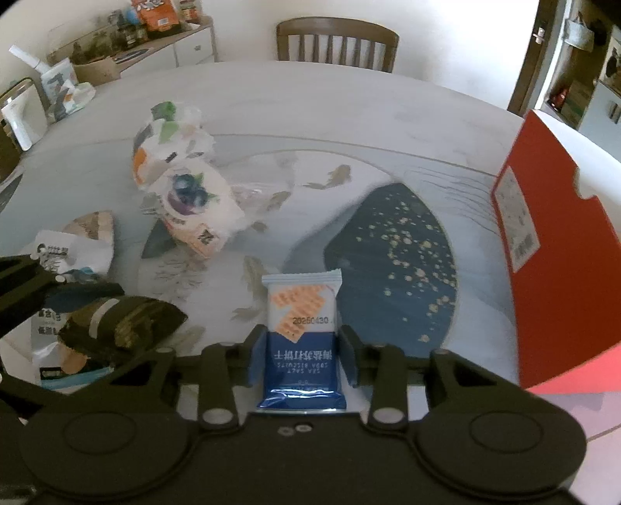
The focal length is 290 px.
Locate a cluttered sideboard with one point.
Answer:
[155,42]

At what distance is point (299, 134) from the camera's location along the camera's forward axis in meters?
0.272

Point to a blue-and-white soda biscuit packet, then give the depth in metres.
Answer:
(302, 333), 0.124 metres

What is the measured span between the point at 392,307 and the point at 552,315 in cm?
10.5

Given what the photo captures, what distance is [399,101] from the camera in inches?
12.95

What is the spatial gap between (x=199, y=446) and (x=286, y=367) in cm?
7.0

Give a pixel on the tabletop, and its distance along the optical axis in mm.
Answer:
[349,108], 307 mm

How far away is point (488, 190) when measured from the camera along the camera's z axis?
0.781ft

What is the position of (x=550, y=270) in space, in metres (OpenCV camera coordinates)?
(0.150, -0.003, 0.136)

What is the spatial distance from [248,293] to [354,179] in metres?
0.131

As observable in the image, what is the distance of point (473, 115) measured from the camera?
0.340m

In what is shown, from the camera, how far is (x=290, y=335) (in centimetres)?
12.4

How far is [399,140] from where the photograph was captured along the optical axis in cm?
27.3

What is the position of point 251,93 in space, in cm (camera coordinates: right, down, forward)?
(-8.3, -24.9, 33.6)

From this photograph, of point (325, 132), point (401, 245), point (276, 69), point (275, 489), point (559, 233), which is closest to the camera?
point (275, 489)

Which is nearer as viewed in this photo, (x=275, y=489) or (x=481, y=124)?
(x=275, y=489)

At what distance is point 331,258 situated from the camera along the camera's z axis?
186 mm

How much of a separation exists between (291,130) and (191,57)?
2.508 ft

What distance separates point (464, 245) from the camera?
19.7 centimetres

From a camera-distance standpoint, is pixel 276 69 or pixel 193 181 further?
pixel 276 69
